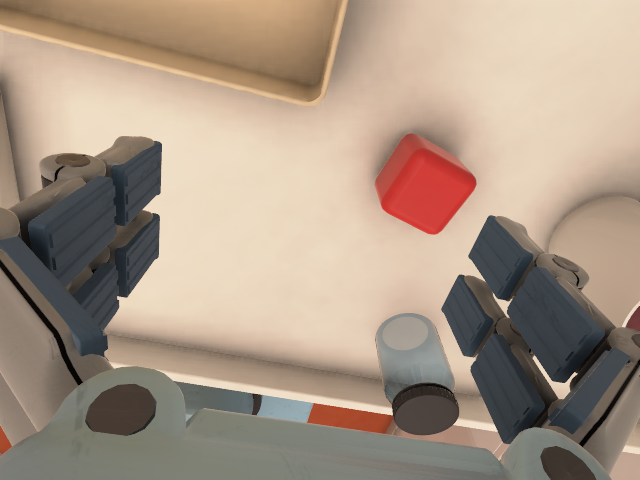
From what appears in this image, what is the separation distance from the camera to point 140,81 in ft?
0.857

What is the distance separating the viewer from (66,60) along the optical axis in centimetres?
25.5

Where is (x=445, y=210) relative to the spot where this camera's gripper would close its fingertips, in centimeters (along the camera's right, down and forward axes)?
(8.4, -1.8, 10.5)

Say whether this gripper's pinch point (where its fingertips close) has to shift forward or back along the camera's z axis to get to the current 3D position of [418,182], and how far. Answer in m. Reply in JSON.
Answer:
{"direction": "forward", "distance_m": 0.095}

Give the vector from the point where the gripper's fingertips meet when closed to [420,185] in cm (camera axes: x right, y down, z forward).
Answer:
(6.5, -3.3, 9.6)

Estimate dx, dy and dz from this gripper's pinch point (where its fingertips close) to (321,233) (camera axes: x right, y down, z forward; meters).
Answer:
(0.002, -0.004, 0.172)

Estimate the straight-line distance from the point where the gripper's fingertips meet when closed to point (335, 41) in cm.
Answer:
11.0

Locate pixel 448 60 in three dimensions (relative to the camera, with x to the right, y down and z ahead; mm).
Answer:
(85, -119, 254)

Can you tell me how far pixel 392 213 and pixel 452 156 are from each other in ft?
0.202

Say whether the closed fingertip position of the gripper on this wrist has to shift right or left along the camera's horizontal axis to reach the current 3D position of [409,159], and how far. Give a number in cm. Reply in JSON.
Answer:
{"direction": "right", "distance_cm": 5.7}

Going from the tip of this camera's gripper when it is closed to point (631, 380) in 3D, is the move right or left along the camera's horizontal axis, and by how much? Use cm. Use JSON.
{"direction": "right", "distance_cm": 6.4}

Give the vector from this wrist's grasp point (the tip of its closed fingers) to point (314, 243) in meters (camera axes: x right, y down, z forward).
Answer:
(-0.004, 0.005, 0.177)

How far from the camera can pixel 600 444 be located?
0.219 feet

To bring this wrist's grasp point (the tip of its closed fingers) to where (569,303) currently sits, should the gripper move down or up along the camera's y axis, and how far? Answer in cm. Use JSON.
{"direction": "down", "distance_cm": 1.8}

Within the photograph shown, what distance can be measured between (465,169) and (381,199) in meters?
0.057

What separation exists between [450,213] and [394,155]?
0.186ft

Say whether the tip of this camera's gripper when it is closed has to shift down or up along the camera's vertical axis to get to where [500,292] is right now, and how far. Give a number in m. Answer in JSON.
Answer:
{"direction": "down", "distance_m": 0.019}

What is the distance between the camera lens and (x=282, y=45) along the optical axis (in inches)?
9.69

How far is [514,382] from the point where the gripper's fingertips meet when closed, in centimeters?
8.1

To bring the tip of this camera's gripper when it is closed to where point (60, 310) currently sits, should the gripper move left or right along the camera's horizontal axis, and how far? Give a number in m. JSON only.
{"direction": "left", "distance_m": 0.040}
